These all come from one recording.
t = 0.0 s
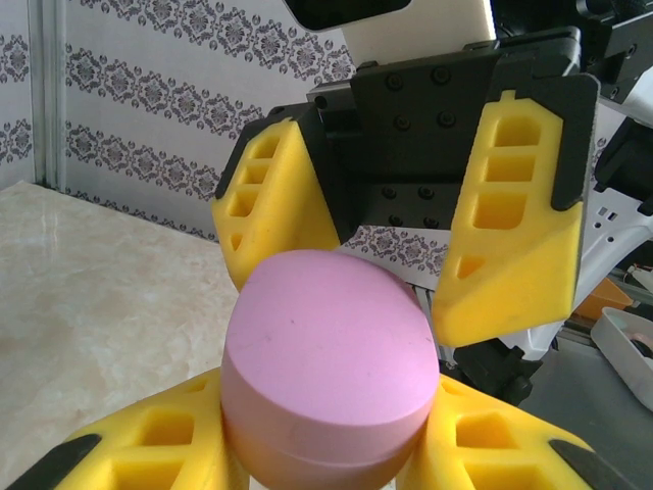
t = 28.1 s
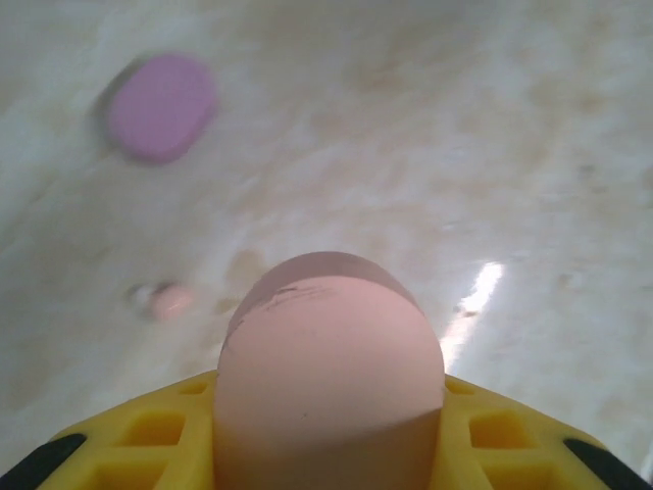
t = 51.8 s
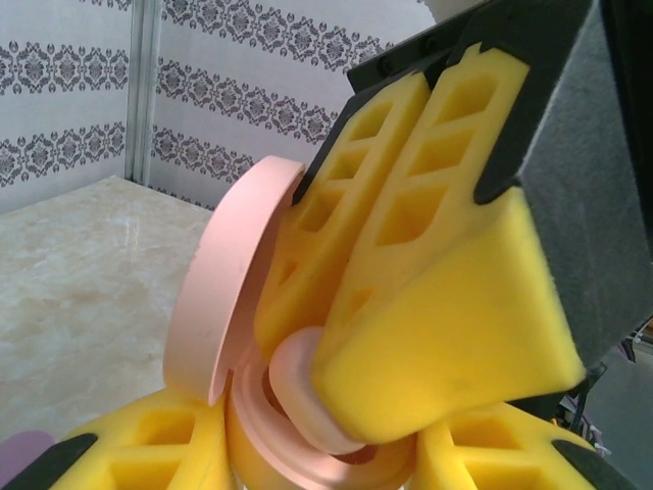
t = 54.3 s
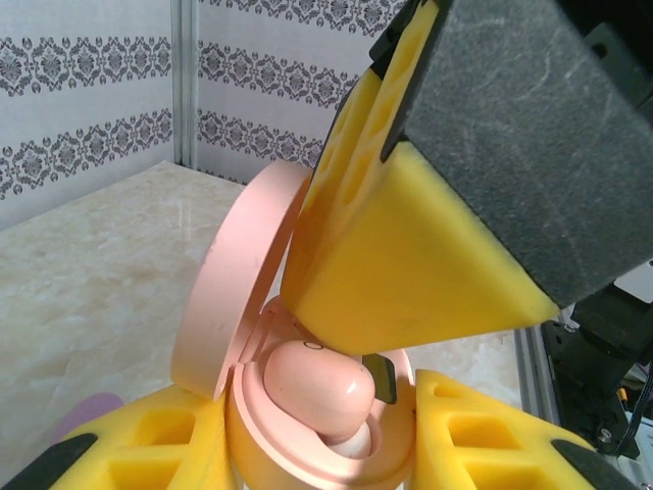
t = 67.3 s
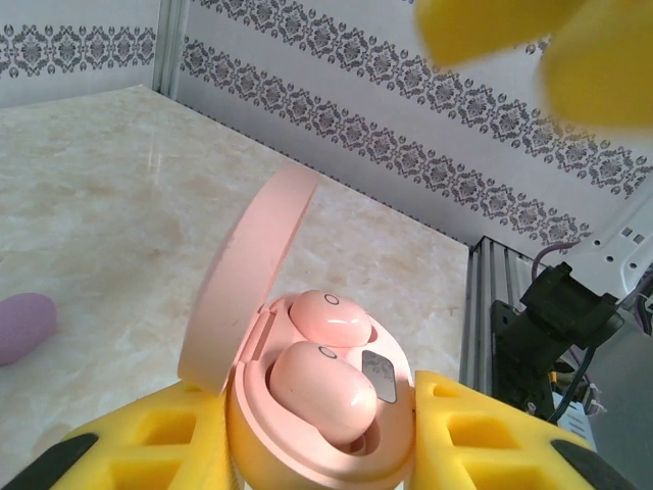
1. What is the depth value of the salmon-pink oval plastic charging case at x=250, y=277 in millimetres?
65
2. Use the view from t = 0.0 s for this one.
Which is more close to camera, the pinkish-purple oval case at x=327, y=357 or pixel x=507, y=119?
pinkish-purple oval case at x=327, y=357
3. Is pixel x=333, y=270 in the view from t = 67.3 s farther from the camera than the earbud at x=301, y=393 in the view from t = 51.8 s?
yes
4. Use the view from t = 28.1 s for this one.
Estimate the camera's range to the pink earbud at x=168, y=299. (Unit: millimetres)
201
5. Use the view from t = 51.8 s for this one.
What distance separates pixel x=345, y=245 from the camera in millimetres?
74
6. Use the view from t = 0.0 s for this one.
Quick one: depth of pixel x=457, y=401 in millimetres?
73
